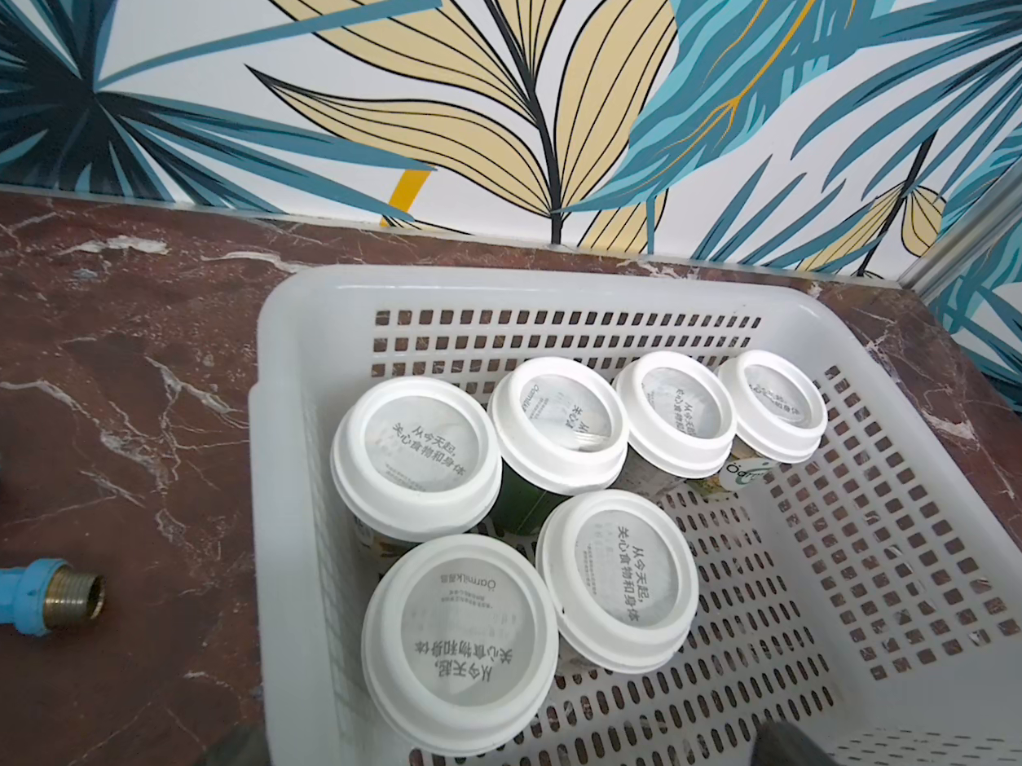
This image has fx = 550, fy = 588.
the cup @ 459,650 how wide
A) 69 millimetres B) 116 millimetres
A
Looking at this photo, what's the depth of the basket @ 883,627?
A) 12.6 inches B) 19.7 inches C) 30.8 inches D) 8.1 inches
A
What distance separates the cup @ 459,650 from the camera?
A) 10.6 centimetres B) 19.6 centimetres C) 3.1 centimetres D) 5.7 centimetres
B
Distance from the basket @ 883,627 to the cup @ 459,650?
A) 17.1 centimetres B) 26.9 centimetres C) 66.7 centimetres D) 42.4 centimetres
B
